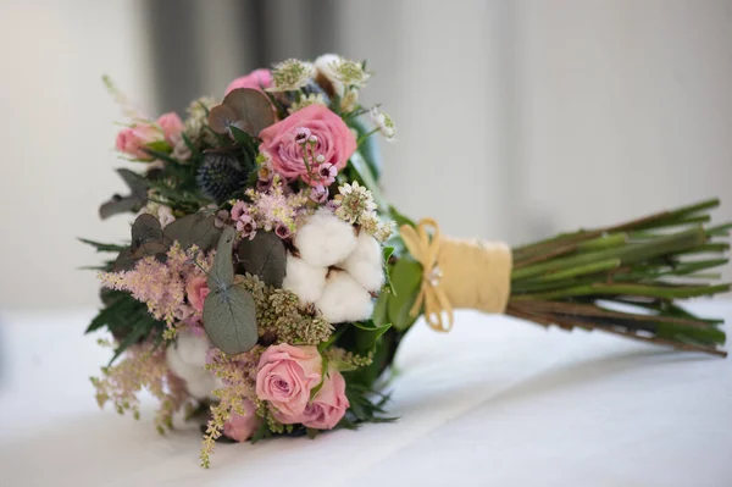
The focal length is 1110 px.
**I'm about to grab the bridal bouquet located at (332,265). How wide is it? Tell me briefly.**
Close to 198mm.

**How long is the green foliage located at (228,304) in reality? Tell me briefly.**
close to 61mm

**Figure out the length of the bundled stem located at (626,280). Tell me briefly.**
It's about 140mm long.

